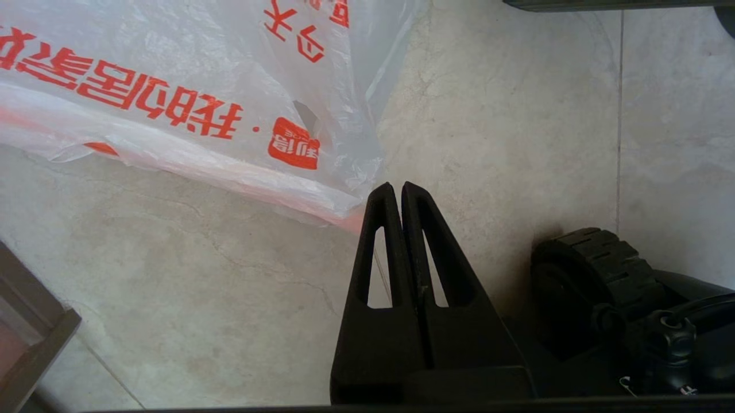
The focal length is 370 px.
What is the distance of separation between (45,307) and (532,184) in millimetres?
514

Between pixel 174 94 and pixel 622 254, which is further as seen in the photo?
pixel 622 254

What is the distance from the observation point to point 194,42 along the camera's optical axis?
0.244 metres

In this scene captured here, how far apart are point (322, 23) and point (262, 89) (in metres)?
0.066

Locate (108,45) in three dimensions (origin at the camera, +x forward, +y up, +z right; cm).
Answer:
(23.6, 10.3, -16.5)

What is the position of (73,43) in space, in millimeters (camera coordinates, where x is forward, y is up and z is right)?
(232, 102, -183)

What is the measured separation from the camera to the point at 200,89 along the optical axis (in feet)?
0.791

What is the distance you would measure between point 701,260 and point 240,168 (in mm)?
578

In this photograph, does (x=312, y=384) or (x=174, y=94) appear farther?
(x=312, y=384)

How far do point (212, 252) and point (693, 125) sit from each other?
0.562 metres

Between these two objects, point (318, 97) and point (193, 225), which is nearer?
point (318, 97)

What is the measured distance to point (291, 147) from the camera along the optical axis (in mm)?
249

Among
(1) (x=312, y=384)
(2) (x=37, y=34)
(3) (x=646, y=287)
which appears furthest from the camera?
(1) (x=312, y=384)

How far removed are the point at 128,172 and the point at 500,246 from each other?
396mm

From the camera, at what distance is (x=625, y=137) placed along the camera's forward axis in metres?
0.428

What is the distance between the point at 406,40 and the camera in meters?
0.345

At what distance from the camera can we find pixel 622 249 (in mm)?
352

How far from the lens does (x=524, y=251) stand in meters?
0.431

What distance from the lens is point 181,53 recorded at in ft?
0.796

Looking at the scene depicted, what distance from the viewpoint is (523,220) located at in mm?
421

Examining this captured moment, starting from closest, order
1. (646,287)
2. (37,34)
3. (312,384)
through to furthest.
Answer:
(37,34) < (646,287) < (312,384)

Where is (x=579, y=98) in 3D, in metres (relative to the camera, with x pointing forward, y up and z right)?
(0.404, 0.119, 0.227)

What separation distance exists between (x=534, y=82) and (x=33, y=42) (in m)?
0.410
